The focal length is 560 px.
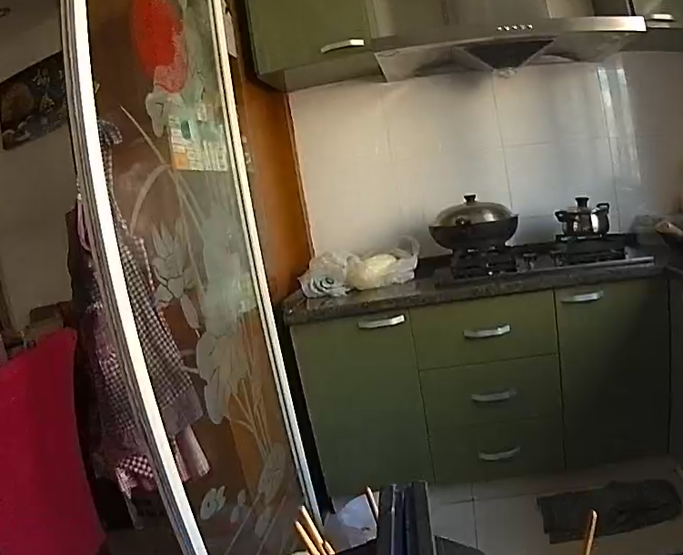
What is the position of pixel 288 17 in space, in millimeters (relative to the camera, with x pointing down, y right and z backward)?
(-939, -202, -1862)

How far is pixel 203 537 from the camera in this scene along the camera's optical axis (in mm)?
1080

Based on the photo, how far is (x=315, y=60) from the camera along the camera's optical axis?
6.151 ft

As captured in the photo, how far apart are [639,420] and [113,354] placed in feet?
5.499

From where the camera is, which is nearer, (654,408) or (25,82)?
(654,408)

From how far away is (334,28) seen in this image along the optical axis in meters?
1.847

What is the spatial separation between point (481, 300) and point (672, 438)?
870mm

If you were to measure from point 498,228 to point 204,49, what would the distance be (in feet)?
3.703

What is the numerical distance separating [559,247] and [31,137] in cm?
254.2

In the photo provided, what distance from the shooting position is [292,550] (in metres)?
1.579

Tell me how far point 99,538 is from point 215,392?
523 mm

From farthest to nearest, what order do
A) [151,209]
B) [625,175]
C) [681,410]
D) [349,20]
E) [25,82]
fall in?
[25,82] > [625,175] > [349,20] > [681,410] > [151,209]

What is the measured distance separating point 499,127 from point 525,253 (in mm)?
551

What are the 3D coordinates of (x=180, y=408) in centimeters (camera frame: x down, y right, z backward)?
(26.7, -34.3, -112.7)

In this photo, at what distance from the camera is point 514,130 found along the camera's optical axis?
2162 millimetres

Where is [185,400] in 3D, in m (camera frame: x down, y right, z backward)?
(0.255, -0.339, -1.153)

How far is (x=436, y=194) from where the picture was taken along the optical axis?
225.4 cm

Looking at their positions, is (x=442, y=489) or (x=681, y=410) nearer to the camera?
(x=681, y=410)

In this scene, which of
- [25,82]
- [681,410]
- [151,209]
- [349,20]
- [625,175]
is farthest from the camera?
[25,82]

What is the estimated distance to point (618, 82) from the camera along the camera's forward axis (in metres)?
2.051

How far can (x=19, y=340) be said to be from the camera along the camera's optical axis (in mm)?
2043

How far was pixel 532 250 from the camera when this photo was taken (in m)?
2.007

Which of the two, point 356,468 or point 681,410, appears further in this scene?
point 356,468
